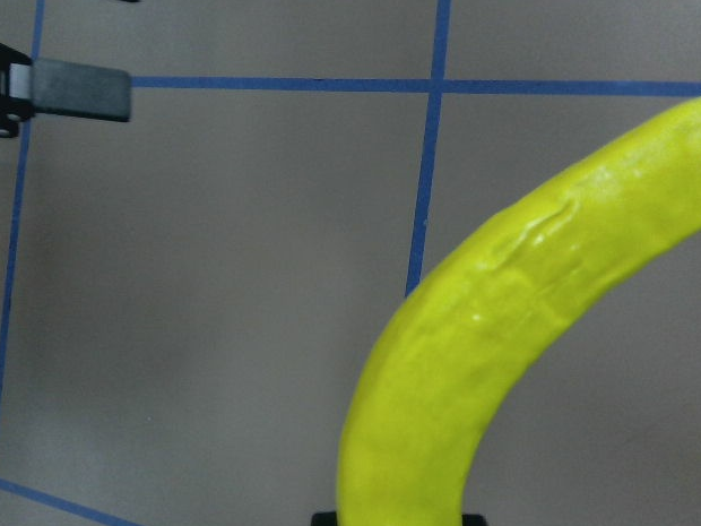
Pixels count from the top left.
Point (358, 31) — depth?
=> 41.0 centimetres
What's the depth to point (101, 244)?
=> 48.4 centimetres
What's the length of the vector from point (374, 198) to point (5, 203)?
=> 38.3 centimetres
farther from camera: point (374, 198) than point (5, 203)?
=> no
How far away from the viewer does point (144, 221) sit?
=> 47.0 centimetres
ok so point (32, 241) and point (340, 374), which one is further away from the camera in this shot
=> point (32, 241)
